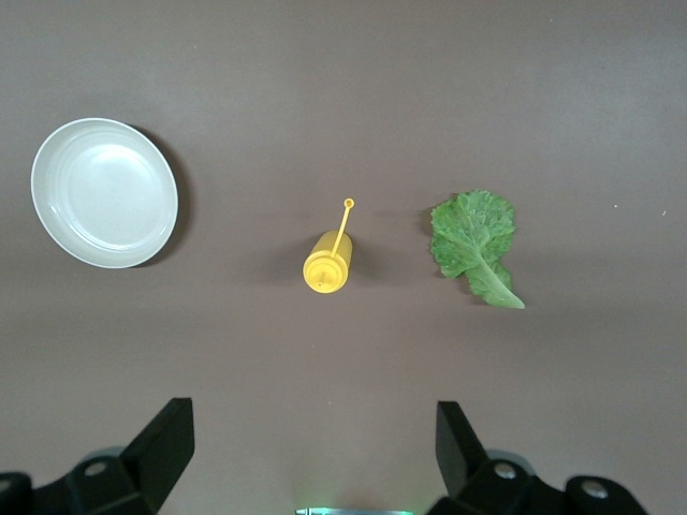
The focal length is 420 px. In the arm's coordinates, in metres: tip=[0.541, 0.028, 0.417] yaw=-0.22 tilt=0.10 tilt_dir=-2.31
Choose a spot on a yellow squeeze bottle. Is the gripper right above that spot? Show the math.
Yellow squeeze bottle: at (325, 268)
Going straight down, the gripper lands at: (347, 258)
Error right in the image ≈ -0.022 m
Error up in the image ≈ -0.004 m
Image right, in the arm's axes = (cos(yaw), sin(yaw)) = (cos(-0.22), sin(-0.22)) = (0.976, -0.218)
Image up, in the arm's axes = (-sin(yaw), cos(yaw)) = (0.218, 0.976)
Move = error right × image right + error up × image up = -0.022 × (0.976, -0.218) + (-0.004) × (0.218, 0.976) = (-0.022, 0.001) m
New position = tip + move = (0.541, 0.028) + (-0.022, 0.001) = (0.519, 0.029) m
Distance to move = √((-0.022)² + 0.001²) = 0.022 m
Lined up (within 0.02 m)? 0.022 ≥ 0.02, so no
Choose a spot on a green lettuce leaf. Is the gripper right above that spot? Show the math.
Green lettuce leaf: at (473, 227)
Going straight down, the gripper lands at: (347, 258)
Error right in the image ≈ 0.161 m
Error up in the image ≈ 0.022 m
Image right, in the arm's axes = (cos(yaw), sin(yaw)) = (cos(-0.22), sin(-0.22)) = (0.976, -0.218)
Image up, in the arm's axes = (-sin(yaw), cos(yaw)) = (0.218, 0.976)
Move = error right × image right + error up × image up = 0.161 × (0.976, -0.218) + 0.022 × (0.218, 0.976) = (0.162, -0.014) m
New position = tip + move = (0.541, 0.028) + (0.162, -0.014) = (0.703, 0.014) m
Distance to move = √(0.162² + (-0.014)²) = 0.163 m
Lined up (within 0.02 m)? 0.163 ≥ 0.02, so no
